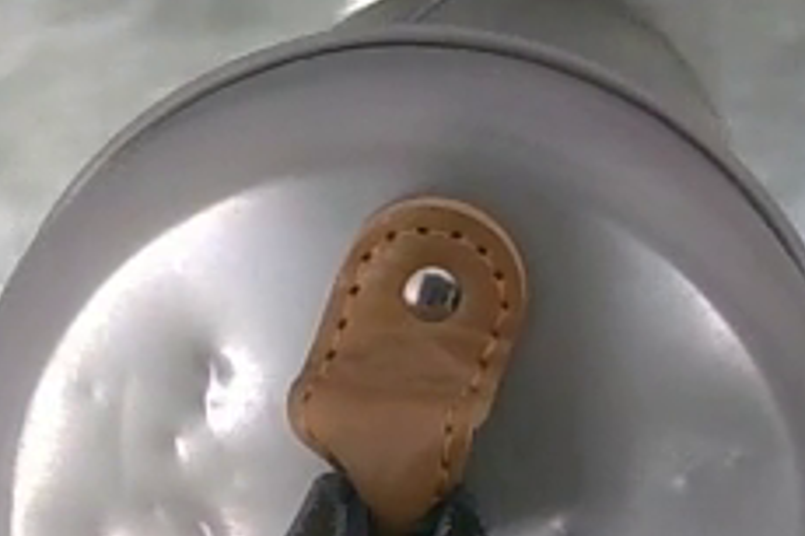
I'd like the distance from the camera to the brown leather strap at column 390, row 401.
Approximately 13 cm.

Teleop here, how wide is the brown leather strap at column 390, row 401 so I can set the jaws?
About 2 cm.

